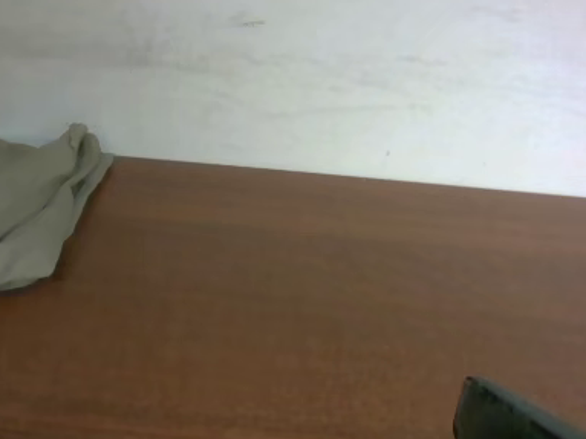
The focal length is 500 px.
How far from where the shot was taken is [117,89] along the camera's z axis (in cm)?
58.8

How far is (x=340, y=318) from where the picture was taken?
0.397 meters

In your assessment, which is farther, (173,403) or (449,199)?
(449,199)

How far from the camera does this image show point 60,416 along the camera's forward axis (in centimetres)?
28.0

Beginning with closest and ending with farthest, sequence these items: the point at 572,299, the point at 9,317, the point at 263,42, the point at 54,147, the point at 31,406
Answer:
the point at 31,406, the point at 9,317, the point at 572,299, the point at 54,147, the point at 263,42

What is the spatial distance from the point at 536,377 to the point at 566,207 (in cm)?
33.0

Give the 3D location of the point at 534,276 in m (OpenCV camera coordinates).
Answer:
(0.219, 0.053, 0.490)

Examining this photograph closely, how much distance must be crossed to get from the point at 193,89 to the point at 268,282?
0.934 ft

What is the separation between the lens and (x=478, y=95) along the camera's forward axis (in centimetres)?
60.6

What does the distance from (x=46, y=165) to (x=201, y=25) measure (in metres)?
0.235

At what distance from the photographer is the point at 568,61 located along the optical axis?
592 mm

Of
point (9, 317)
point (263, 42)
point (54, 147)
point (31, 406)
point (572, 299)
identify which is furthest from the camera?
point (263, 42)

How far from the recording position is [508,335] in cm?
40.7

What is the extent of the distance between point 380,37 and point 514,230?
255 millimetres

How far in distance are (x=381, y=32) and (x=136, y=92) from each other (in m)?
0.291

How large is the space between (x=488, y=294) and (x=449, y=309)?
0.049m

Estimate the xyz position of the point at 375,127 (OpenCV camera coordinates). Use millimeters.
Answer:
(96, -110, 619)

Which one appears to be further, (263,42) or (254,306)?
(263,42)

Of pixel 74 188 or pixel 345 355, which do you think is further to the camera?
pixel 74 188

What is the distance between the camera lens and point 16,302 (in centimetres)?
36.4

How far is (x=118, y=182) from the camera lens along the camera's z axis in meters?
0.561

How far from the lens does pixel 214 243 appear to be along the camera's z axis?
0.469 m

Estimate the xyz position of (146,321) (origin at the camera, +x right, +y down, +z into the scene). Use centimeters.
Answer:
(-11.1, 7.8, 36.3)
